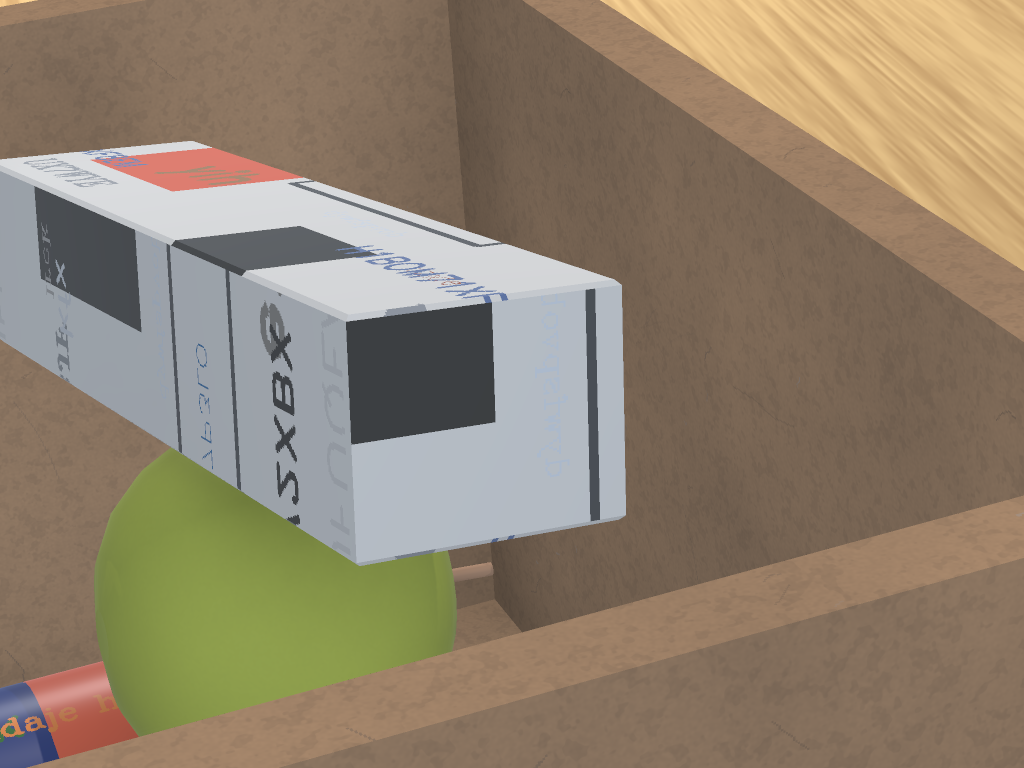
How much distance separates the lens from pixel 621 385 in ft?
1.287

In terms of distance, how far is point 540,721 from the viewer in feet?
0.988

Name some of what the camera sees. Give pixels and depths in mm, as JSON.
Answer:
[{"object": "box", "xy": [321, 346], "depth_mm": 378}]

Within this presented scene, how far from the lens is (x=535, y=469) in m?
0.388

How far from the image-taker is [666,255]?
19.36 inches

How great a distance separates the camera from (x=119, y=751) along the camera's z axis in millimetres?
295

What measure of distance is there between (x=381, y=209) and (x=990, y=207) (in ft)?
1.442

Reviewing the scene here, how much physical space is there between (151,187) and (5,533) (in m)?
0.131

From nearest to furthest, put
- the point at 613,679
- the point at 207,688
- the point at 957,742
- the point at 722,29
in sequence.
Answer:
the point at 613,679 → the point at 957,742 → the point at 207,688 → the point at 722,29

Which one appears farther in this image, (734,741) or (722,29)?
(722,29)

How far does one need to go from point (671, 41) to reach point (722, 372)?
56.3cm

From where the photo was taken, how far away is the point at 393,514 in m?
0.379

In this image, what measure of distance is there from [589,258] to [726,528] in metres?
0.069

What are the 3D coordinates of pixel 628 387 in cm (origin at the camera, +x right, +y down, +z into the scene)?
(2.4, 0.1, 52.6)

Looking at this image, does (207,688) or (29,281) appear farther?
(29,281)

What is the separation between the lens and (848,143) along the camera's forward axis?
3.002 feet

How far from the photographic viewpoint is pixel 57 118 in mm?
553

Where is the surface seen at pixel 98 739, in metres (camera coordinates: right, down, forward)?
(-0.078, 0.067, 0.489)
